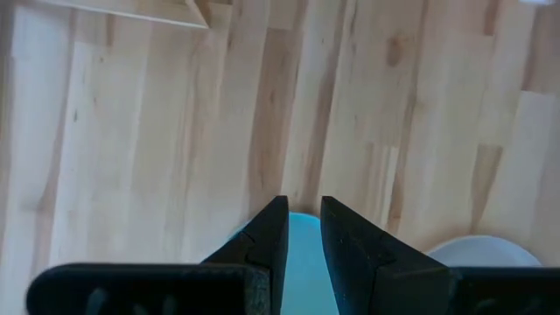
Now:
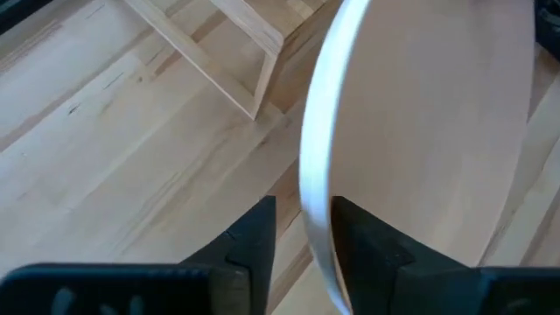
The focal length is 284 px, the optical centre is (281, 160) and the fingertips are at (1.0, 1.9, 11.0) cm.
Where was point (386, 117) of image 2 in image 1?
out of view
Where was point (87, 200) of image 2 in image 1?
[135, 173]
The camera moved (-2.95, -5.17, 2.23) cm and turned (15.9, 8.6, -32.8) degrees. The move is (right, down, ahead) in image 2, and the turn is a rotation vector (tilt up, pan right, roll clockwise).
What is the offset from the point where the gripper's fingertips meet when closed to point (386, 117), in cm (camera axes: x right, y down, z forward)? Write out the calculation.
Same point in image 1: out of view, so can't triangulate
Estimated depth ≈ 14.1 cm
Right of the camera = (x − centre x) × depth ÷ focal length = (386 − 281) × 14.1 ÷ 284 = 5.2 cm
Down from the camera = (y − centre y) × depth ÷ focal length = (117 − 160) × 14.1 ÷ 284 = -2.1 cm
From the fingertips = (right, down, depth) − fingertips = (5.2, -2.1, 14.1) − (1.0, 1.9, 11.0) = (4.2, -4.0, 3.1) cm
Between the fingers? no
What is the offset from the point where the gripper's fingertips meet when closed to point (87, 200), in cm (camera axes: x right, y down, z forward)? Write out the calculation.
Same point in image 1: (135, 173)
Lens distortion: small
Corrected for the turn = (135, 173) rotated by (-15.9, -8.6, 32.8) degrees = (72, 150)
Shift in y = 150 − 200 = -50 px
Pixels from centre = 150 − 160 = -10 px
Depth = (focal length × move down − pixels from centre × move ahead) ÷ shift = (284 × (-5.17) − (-10) × 2.23) ÷ (-50) = (-1468.28 − (-22.3)) ÷ (-50) = -1445.98 ÷ (-50) = 28.9 cm
Right of the camera ≈ -19.9 cm
Down from the camera ≈ 4.2 cm
From the fingertips = (right, down, depth) − fingertips = (-19.9, 4.2, 28.9) − (1.0, 1.9, 11.0) = (-20.9, 2.3, 17.9) cm
Between the fingers? no
